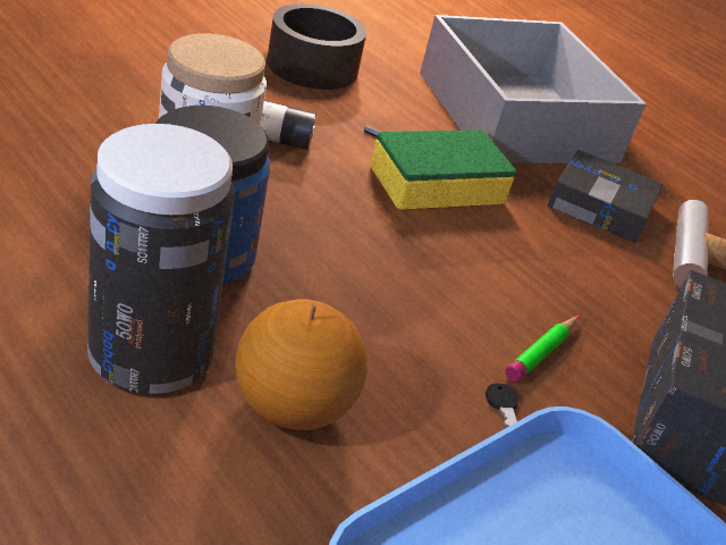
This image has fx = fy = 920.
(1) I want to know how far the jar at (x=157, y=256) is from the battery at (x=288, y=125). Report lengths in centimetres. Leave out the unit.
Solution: 33.9
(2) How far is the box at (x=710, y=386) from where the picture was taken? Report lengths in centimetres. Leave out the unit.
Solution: 56.7
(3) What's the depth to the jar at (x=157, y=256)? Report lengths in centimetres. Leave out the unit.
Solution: 49.5
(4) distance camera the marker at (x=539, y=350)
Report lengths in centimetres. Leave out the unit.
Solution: 65.7
